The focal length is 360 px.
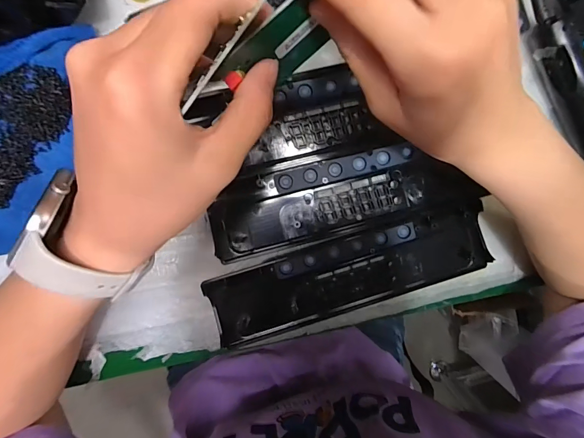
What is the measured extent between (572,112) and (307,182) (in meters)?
0.24

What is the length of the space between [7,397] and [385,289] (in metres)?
0.28

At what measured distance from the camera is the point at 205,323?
321 mm

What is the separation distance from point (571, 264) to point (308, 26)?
0.24 meters

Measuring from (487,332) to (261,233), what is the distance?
93.8 cm

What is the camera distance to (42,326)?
201mm

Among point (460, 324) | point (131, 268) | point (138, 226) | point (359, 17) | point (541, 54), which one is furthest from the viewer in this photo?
point (460, 324)

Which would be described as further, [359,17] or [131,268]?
[131,268]

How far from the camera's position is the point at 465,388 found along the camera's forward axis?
3.279ft

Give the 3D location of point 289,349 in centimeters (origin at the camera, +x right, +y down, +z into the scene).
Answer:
(-0.2, 15.6, 43.2)

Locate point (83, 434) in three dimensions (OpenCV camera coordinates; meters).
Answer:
(-0.641, 0.666, 1.171)

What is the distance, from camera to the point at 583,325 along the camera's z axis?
0.25 m

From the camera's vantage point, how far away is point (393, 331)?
537 mm

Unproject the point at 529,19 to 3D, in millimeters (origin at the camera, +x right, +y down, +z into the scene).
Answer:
(201, -170, 288)

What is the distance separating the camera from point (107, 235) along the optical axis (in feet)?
0.55

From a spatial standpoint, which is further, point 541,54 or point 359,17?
point 541,54

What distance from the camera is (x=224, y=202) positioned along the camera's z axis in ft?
1.00

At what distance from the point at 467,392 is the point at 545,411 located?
894mm

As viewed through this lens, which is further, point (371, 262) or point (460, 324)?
point (460, 324)

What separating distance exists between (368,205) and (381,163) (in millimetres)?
39

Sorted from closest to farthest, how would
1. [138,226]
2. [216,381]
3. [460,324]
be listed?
[138,226], [216,381], [460,324]

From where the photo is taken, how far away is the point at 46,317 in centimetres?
19.6

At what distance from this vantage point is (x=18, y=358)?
218 millimetres
